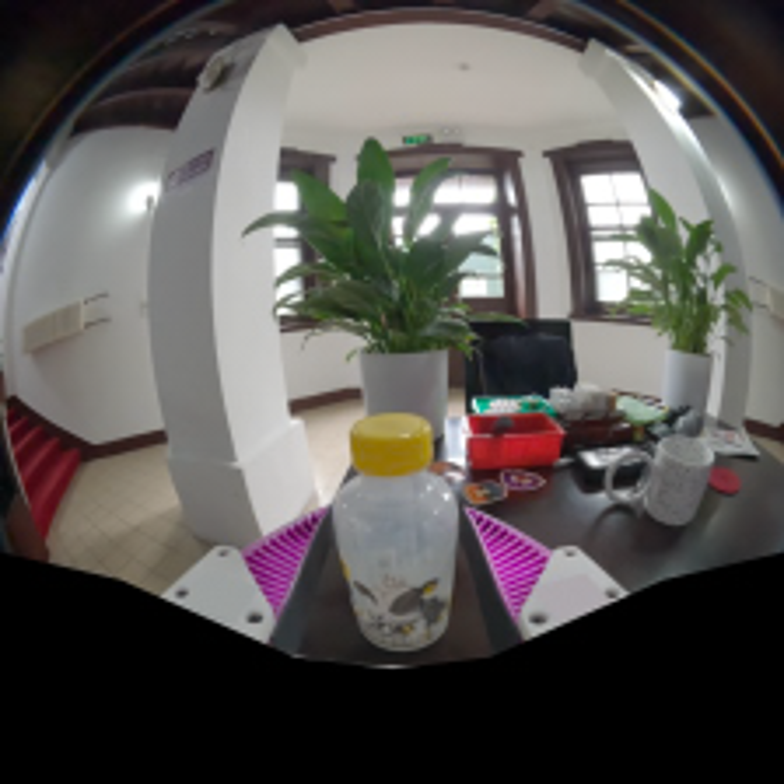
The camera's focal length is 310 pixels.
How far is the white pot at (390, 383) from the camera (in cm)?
53.6
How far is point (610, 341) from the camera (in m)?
2.684
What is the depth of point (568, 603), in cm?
6.0
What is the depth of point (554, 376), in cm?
90.4
